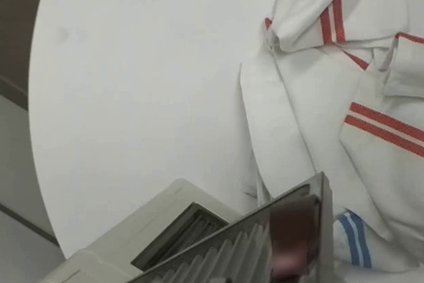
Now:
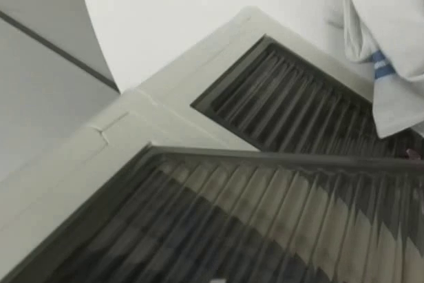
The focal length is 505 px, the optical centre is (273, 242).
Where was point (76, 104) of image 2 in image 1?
[11, 254]
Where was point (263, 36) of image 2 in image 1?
[192, 203]
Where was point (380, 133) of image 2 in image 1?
out of view
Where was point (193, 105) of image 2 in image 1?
[133, 262]
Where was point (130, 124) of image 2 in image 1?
[81, 279]
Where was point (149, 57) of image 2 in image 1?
[88, 216]
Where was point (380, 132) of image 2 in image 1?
hidden
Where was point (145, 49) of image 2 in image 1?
[86, 210]
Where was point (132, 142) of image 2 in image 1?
out of view
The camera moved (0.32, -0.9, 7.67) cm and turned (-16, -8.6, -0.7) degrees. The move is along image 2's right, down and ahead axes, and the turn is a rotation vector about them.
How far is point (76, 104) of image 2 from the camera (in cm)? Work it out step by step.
In image 1: (11, 254)
Lens distortion: small
With the camera's turn undone = (11, 254) rotated by (16, 8.6, 0.7) degrees = (95, 111)
Parallax in x = 95 - 76 = 19 px
Pixels from centre = 95 - 273 = -178 px
Depth = (focal length × move right - pixels from centre × move ahead) / parallax = (505 × 0.32 - (-178) × 7.67) / 19 = (161.6 - (-1365.26)) / 19 = 1526.86 / 19 = 80.4 cm
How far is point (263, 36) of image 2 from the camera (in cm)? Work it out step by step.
In image 1: (192, 203)
Lens distortion: small
With the camera's turn undone = (192, 203) rotated by (16, 8.6, 0.7) degrees = (268, 55)
Parallax in y = 55 - 36 = 19 px
Pixels from centre = 55 - 242 = -187 px
Depth = (focal length × move down - pixels from centre × move ahead) / parallax = (505 × (-0.9) - (-187) × 7.67) / 19 = (-454.5 - (-1434.29)) / 19 = 979.79 / 19 = 51.6 cm
